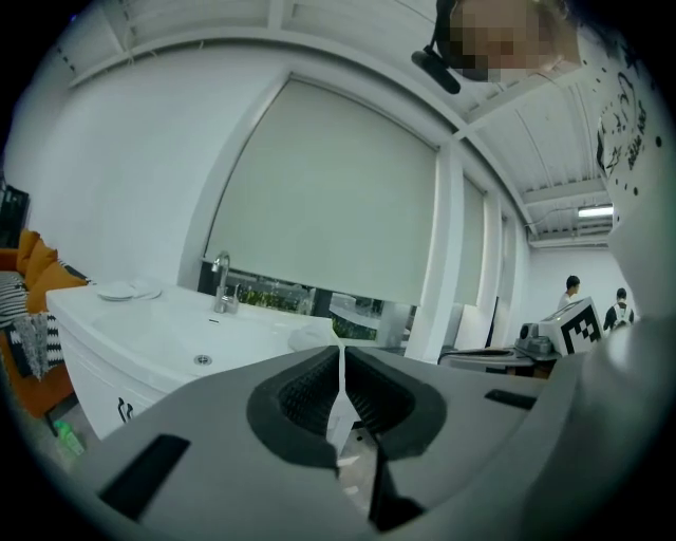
Question: Between the spot at <268, 271> and the spot at <344, 136>, what's the distance? In m, please. Just the number.
Answer: 1.056

Question: How far is the spot at <344, 136> from where the picture was taken? In m, please. Just the number.
Answer: 0.953

Question: With the spot at <325, 123> as zero, what's the depth of the spot at <450, 169>? In m, please. Just the number.
Answer: 0.233

Question: Estimate depth: the spot at <261, 298>. In m, please. Just the number.
Answer: 1.373

Question: The spot at <420, 303>: less than 1.7 m from camera? (Y/N)
Answer: Y

Question: camera to the spot at <435, 288> longer than camera to the spot at <268, 271>? (Y/N)
Answer: Y

Question: The spot at <450, 169> is how far from the spot at <435, 288>? In m, please. Just the number.
Answer: 1.084

